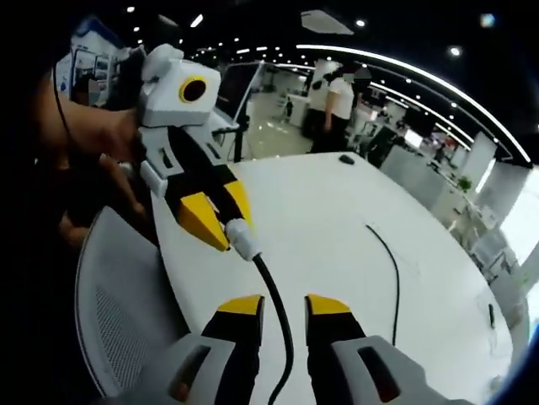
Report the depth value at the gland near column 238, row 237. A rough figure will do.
Around 12 cm
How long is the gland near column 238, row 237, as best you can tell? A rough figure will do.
Around 3 cm
